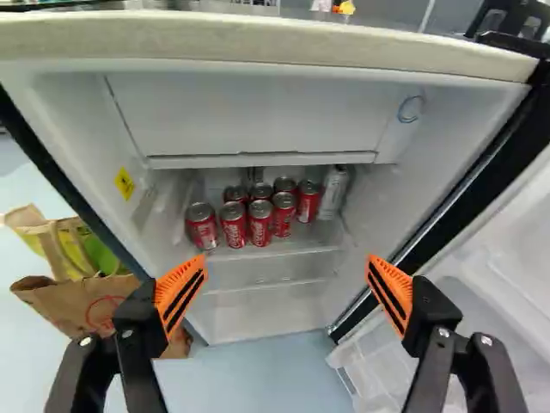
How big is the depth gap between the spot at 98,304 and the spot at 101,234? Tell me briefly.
The spot at 98,304 sits 27 cm further back.

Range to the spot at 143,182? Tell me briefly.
About 28 cm.

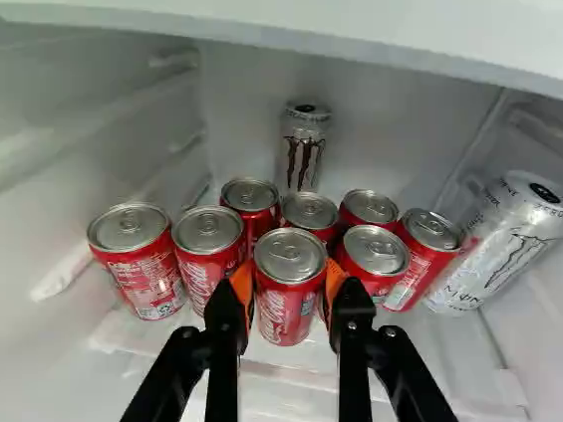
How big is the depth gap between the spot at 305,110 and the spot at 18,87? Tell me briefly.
The spot at 305,110 sits 15 cm further back.

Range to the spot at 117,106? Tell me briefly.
About 20 cm.

